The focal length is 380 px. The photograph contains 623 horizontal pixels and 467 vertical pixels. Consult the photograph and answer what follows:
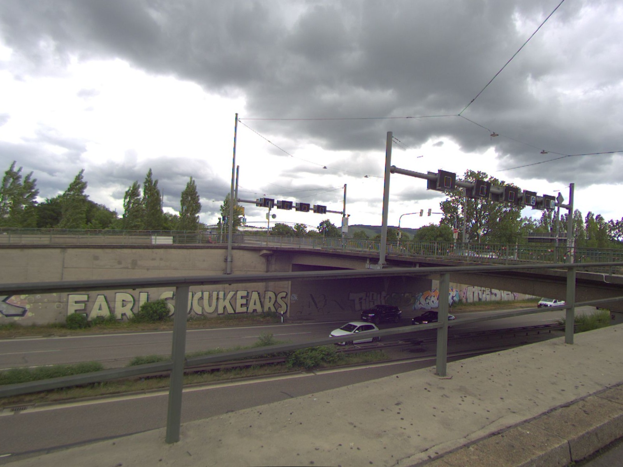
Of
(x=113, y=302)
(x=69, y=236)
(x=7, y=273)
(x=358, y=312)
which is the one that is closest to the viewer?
(x=7, y=273)

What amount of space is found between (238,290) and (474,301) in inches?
1402

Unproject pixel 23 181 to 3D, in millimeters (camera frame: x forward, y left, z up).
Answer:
(40796, 31586, 5487)

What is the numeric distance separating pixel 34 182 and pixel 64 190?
7.30m

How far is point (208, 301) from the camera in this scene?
34.2m

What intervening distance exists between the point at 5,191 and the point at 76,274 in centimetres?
1332

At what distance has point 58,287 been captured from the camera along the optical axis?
2795 cm

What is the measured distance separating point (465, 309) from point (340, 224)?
76.7ft

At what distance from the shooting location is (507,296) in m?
60.8

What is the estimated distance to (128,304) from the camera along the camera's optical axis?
30468 mm

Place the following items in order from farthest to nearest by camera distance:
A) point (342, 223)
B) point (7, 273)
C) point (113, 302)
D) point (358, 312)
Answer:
point (342, 223), point (358, 312), point (113, 302), point (7, 273)

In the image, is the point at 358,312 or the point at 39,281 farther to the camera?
the point at 358,312

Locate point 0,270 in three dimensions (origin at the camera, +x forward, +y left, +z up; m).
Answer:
(26.06, 21.86, -2.51)

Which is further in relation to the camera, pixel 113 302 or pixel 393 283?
pixel 393 283

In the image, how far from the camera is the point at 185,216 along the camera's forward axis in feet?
142

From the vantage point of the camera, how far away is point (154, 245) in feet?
104

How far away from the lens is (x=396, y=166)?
25.8 meters

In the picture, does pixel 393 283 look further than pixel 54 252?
Yes

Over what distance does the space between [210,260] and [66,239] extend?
1302 cm

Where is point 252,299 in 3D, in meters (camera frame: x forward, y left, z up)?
(36.49, 5.66, -6.10)

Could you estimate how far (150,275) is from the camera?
3145 centimetres

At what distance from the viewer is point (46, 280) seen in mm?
27526

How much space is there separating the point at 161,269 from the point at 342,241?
1547 centimetres
